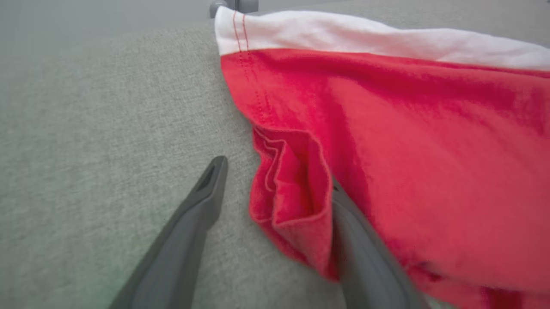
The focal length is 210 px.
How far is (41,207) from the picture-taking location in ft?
0.267

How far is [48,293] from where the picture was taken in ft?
0.222

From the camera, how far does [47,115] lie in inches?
3.95

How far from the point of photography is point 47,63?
12.1cm
